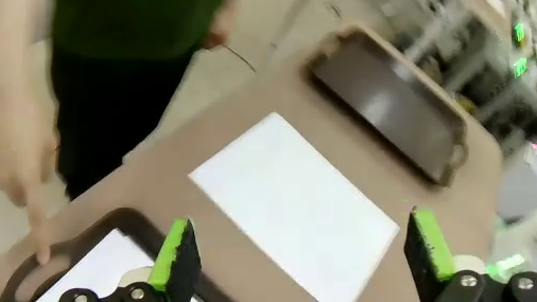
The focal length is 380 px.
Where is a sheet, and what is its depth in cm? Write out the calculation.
Position in the image: (269, 179)
Endpoints: (230, 144), (371, 276)
Span in the image = √((371 − 230)² + (276 − 144)²) = 193 px
Physical span ≈ 29.8 cm
Distance = focal length × physical span ÷ span in the image = 380 × 29.8 ÷ 193 = 58.7 cm
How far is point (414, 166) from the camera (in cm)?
74.2
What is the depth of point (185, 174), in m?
0.51
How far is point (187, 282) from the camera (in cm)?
12.3
